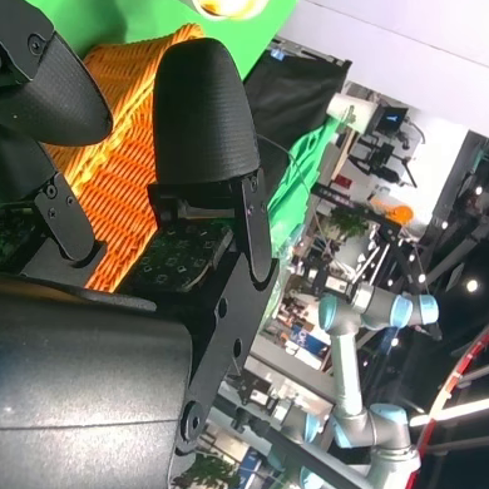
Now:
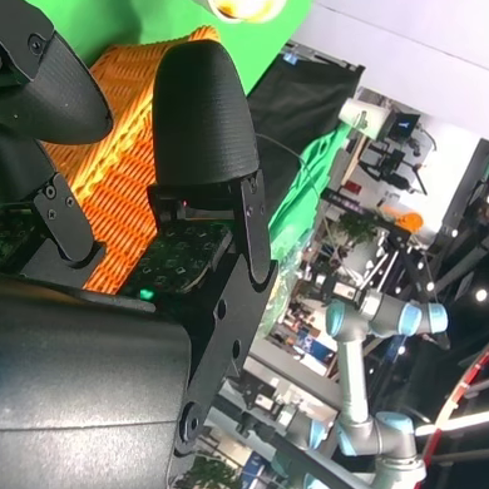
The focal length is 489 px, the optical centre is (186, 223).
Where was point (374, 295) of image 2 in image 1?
[365, 288]
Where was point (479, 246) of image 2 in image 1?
[469, 237]
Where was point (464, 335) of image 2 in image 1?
[456, 325]
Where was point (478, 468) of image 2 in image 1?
[472, 456]
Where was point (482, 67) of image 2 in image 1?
[468, 59]
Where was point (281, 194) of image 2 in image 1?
[271, 191]
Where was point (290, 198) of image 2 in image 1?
[280, 194]
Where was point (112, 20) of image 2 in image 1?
[96, 19]
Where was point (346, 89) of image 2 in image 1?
[334, 84]
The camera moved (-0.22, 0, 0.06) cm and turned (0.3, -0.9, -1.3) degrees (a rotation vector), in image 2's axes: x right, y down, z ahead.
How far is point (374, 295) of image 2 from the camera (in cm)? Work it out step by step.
In image 1: (365, 288)
Lens distortion: small
With the camera's turn undone = (365, 288) rotated by (-0.3, 0.9, 1.3) degrees = (372, 295)
Disparity in x = 372 − 374 = -2 px, too small to triangulate
Depth ≈ 114.2 cm
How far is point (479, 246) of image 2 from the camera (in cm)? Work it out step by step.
In image 1: (469, 237)
Lens distortion: small
With the camera's turn undone = (469, 237) rotated by (-0.3, 0.9, 1.3) degrees = (479, 246)
Disparity in x = 479 − 479 = 0 px, too small to triangulate
Depth ≈ 485.9 cm
